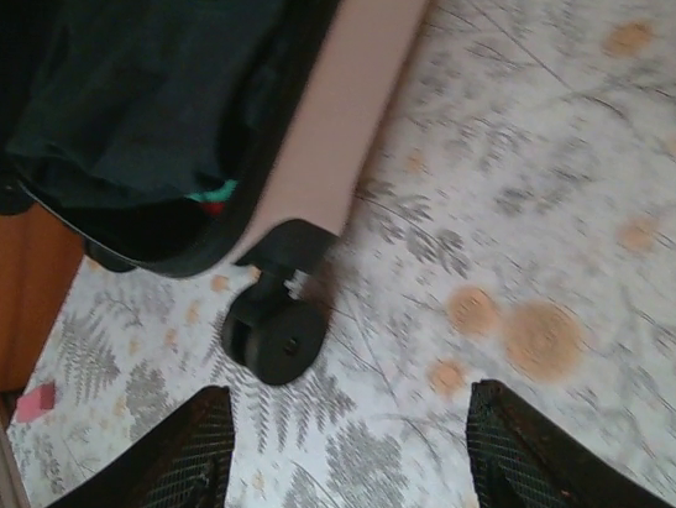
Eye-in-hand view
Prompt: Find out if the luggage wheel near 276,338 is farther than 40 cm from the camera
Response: no

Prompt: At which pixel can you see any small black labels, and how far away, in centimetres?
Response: I can't see the small black labels here.

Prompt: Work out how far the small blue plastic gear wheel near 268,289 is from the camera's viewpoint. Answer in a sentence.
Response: This image doesn't seem to have a small blue plastic gear wheel in it.

